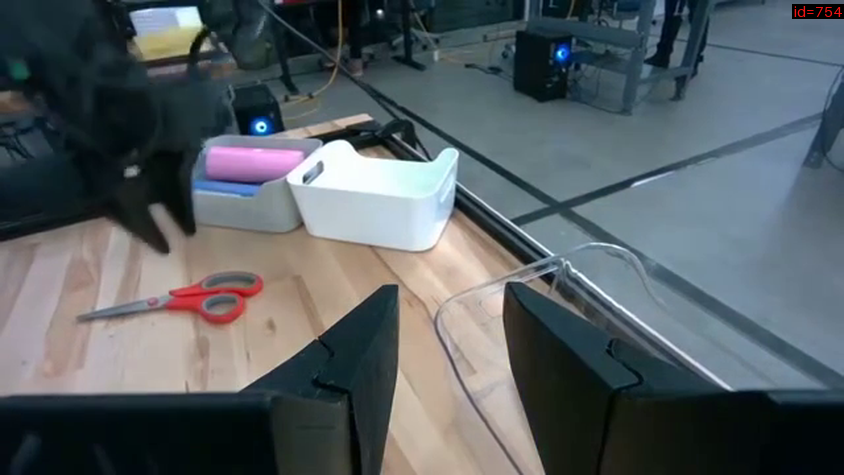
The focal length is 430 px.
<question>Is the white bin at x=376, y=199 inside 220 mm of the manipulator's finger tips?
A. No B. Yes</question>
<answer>A</answer>
